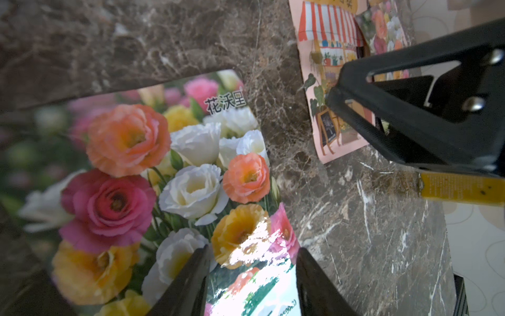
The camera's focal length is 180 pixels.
Q: Is the flower-print seed packet at (163, 178) on the left or right of the gripper as seen in the photo?
A: My answer: left.
Q: In the gripper frame, how far must I translate up or down so I'm aligned with the flower-print seed packet at (163, 178)? Use m. A rough figure will do.
A: Shift 0.04 m up to line up.
